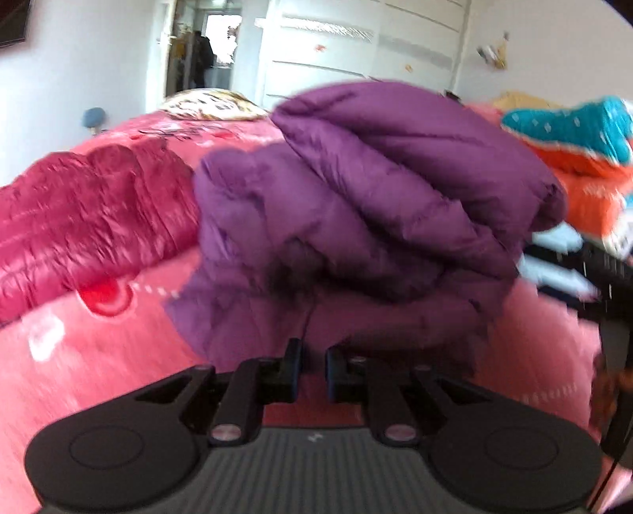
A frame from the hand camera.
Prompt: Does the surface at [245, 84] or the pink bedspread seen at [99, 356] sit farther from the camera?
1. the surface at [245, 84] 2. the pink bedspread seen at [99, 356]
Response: 1

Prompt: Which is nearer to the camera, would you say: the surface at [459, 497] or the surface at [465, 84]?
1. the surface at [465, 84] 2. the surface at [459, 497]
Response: 2

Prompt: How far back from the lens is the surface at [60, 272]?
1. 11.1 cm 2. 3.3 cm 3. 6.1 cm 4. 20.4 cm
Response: 4

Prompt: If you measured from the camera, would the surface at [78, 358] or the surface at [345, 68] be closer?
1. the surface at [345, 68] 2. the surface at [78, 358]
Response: 2

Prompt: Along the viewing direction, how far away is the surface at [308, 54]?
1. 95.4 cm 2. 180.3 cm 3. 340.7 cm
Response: 2

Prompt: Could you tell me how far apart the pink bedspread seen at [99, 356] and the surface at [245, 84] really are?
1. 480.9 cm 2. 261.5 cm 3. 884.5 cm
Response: 2

